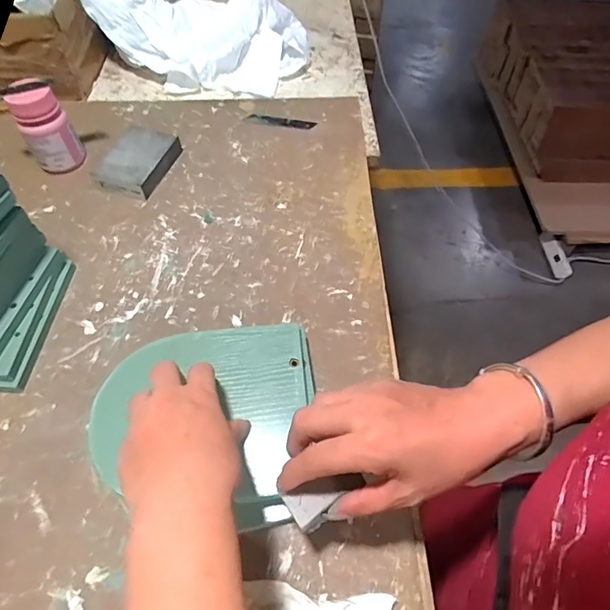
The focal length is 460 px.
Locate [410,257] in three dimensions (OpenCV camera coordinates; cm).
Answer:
(41.1, -18.7, 179.3)

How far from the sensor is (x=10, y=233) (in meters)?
0.442

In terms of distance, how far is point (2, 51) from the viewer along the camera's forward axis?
65.3cm

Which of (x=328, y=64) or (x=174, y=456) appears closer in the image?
(x=174, y=456)

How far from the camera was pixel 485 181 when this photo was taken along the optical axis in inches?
73.59

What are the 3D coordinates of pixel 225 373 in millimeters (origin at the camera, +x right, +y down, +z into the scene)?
(-68, 59, 401)

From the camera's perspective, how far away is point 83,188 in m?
0.593

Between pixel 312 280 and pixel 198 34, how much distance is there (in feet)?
1.715

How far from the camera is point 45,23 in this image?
646 mm

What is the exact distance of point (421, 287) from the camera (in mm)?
1757

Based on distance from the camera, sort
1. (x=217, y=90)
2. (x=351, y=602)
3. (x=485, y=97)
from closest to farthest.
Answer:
(x=351, y=602), (x=217, y=90), (x=485, y=97)

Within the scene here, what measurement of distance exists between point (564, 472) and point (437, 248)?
1.621 m

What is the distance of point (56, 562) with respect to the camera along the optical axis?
0.360 meters

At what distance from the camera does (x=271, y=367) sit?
16.00 inches

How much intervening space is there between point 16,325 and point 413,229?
1559 millimetres

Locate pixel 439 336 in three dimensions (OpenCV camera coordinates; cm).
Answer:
(43.4, 10.0, 149.6)

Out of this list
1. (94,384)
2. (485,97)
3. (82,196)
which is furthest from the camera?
(485,97)

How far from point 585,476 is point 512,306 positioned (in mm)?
1414

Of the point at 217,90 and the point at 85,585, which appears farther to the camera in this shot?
the point at 217,90

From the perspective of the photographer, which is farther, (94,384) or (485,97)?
(485,97)

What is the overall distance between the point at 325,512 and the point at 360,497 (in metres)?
0.029

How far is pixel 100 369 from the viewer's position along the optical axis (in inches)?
17.75

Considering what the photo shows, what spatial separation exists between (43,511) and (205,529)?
0.768 feet
